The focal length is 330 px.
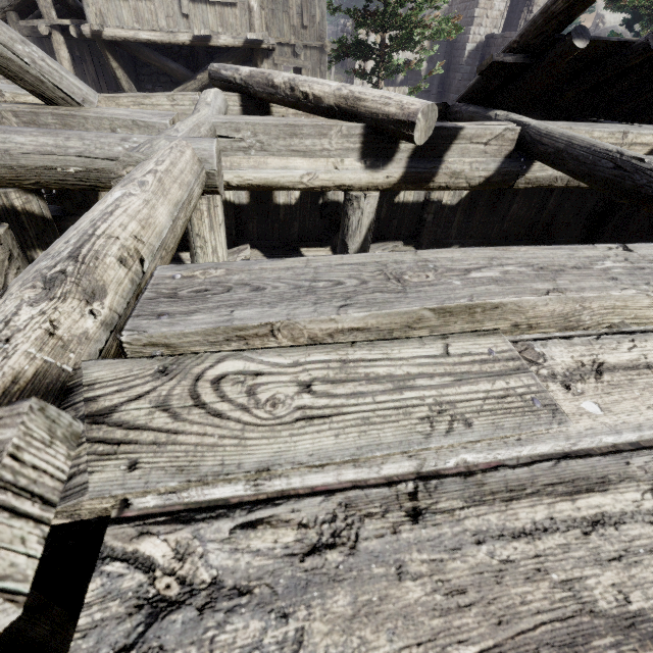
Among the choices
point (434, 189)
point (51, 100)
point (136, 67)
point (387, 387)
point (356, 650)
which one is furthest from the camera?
point (136, 67)

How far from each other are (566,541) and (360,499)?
42cm

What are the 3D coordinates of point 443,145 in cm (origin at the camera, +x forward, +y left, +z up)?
(454, -163, 252)

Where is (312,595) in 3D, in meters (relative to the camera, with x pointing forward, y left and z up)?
(0.57, 0.02, -0.47)

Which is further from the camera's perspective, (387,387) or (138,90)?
(138,90)

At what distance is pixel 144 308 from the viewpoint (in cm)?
98

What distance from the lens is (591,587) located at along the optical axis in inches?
23.6

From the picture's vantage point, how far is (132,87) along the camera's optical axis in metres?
11.3

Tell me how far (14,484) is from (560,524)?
3.12 feet

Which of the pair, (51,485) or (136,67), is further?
(136,67)

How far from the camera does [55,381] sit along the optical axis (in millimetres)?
847

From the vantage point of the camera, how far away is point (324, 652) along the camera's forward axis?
51 cm

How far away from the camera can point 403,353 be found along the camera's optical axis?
1.03 meters

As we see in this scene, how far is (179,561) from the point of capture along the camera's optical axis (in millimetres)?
596

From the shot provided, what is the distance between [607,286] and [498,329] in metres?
0.46

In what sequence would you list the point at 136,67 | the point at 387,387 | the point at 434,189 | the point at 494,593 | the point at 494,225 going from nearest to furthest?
1. the point at 494,593
2. the point at 387,387
3. the point at 434,189
4. the point at 494,225
5. the point at 136,67

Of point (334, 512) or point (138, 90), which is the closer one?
point (334, 512)

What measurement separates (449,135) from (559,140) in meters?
1.34

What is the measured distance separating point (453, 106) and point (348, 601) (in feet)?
26.3

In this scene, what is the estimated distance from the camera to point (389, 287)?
1.14 meters

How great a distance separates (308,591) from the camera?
57cm

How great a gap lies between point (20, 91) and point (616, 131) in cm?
924

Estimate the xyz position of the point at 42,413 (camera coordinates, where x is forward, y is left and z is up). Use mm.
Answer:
(471, 410, -126)
